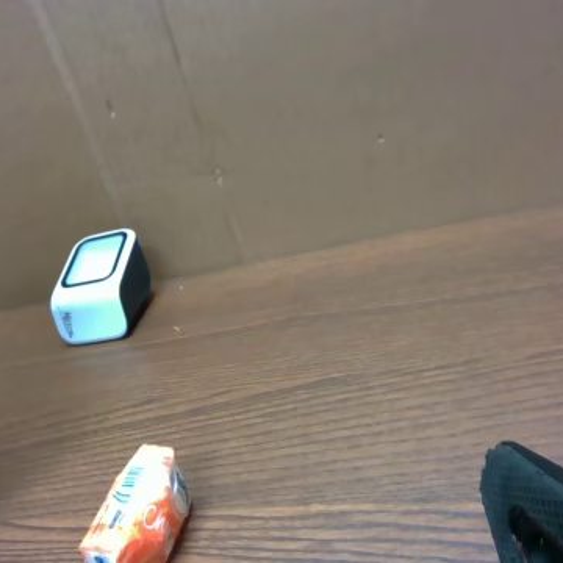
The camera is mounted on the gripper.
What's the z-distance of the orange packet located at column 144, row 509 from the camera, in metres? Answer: 0.281
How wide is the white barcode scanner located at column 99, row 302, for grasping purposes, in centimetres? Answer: 11.7
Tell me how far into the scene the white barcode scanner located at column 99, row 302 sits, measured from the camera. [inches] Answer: 21.9
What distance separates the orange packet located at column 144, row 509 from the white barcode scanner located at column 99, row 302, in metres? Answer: 0.310
